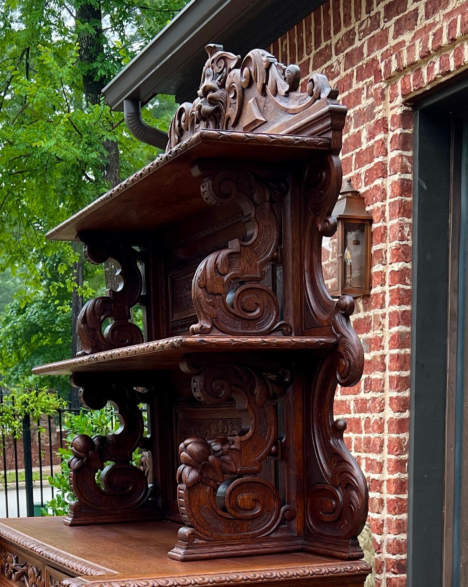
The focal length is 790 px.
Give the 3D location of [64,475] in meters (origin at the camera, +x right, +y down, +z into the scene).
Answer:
(-1.34, 1.45, 6.27)

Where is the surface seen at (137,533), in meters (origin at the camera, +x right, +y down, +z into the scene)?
(-0.36, 0.90, 2.98)

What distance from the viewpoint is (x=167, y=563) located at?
218cm

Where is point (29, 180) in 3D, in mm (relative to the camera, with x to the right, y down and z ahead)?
(-2508, -1392, 9703)

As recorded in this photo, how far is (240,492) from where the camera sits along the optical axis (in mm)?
2271

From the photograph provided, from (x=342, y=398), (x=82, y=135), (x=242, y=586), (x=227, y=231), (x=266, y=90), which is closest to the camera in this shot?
(x=242, y=586)

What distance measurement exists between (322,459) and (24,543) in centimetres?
123

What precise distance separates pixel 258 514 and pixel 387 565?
4.22 feet

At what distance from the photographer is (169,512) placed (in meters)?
3.36

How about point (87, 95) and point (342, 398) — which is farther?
point (87, 95)

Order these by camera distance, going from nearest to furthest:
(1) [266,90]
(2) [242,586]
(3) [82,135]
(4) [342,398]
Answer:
1. (2) [242,586]
2. (1) [266,90]
3. (4) [342,398]
4. (3) [82,135]

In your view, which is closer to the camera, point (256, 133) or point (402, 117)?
point (256, 133)

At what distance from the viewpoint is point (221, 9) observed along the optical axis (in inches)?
162

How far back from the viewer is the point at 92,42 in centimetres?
1053

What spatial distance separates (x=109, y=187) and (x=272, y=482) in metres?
7.66

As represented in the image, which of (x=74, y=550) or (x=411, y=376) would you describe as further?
(x=411, y=376)

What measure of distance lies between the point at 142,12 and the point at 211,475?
9.71 metres

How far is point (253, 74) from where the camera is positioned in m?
2.49

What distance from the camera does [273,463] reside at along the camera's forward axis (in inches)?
99.3

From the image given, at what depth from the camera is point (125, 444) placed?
11.3 feet

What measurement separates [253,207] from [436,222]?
49.7 inches

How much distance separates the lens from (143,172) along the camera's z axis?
2.40 metres

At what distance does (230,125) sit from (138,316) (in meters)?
15.6
